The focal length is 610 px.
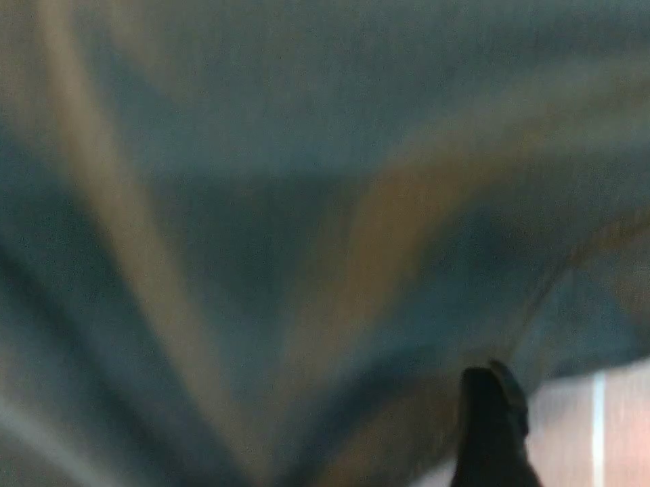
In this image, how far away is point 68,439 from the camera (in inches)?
6.41

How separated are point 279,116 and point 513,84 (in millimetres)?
50

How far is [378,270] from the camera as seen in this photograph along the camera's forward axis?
0.14 metres

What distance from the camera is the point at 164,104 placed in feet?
0.45

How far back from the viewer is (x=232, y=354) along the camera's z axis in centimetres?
15.2

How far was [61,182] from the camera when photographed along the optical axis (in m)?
0.15

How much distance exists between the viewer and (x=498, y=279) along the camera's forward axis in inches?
5.36

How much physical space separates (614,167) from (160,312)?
0.357 ft

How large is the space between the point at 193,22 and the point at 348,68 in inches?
1.33

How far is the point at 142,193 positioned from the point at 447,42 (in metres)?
0.07

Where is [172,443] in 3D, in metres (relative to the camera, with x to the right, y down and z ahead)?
(-0.039, 0.051, 0.160)

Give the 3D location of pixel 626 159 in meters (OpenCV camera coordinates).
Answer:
(0.063, -0.018, 0.125)

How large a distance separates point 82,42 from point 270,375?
0.09 metres

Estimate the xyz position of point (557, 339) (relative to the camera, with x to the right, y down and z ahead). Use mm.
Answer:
(53, 22, 137)

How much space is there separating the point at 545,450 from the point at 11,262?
13.8 cm

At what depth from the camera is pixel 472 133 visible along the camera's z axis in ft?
0.42

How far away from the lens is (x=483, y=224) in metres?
0.13

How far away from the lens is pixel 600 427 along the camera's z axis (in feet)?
0.46
